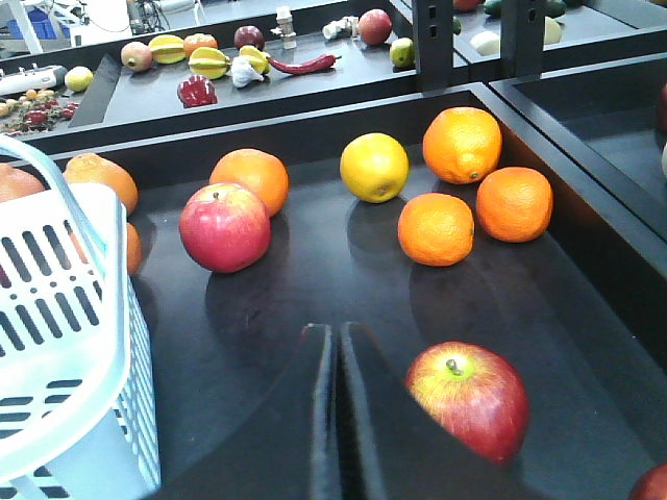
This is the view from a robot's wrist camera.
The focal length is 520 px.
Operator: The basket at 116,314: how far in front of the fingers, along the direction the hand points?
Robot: 15.3 centimetres
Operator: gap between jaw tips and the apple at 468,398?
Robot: 20.9 centimetres
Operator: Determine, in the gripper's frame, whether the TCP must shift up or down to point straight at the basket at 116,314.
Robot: down
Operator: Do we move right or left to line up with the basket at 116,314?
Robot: left
